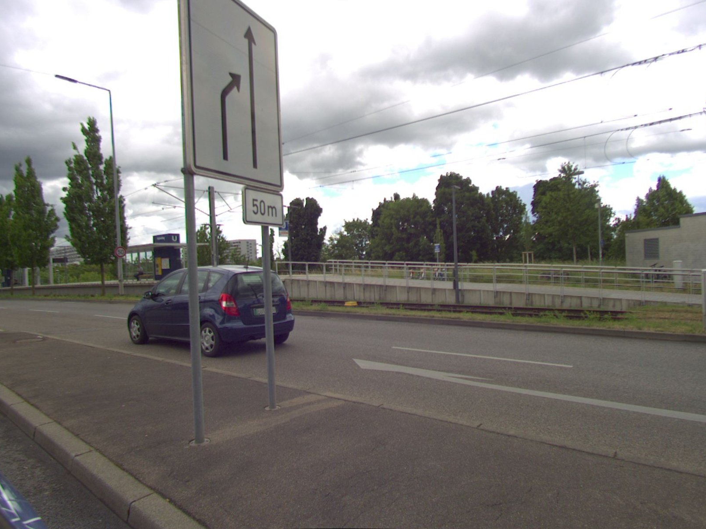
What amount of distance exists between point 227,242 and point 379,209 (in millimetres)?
18901

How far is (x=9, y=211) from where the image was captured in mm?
35060

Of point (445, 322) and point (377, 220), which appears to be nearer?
point (445, 322)

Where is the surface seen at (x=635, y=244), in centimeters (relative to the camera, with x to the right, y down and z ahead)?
(1919, -135, 3030)

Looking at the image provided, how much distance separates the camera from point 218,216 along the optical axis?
103ft

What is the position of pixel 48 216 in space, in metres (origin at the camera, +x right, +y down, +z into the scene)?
(-23.00, -3.50, 32.90)

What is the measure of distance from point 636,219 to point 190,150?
39699 mm

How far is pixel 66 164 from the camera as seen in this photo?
25961mm

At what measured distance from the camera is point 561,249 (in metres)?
39.3

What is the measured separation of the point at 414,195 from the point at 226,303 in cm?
4082

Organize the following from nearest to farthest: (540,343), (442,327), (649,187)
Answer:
(540,343), (442,327), (649,187)

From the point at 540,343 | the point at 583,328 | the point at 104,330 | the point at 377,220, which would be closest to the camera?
the point at 540,343

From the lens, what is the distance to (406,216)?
142 ft

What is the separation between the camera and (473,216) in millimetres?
43314

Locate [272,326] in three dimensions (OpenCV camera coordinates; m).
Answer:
(-1.21, 0.90, 6.60)

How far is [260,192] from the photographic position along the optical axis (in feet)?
13.8

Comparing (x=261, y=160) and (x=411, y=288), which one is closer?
(x=261, y=160)

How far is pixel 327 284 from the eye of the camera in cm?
758

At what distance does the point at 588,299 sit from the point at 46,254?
3546cm

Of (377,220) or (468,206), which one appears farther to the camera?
(377,220)

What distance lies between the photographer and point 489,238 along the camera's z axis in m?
44.1

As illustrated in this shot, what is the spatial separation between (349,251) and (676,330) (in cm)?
3590

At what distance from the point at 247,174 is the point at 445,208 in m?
41.4
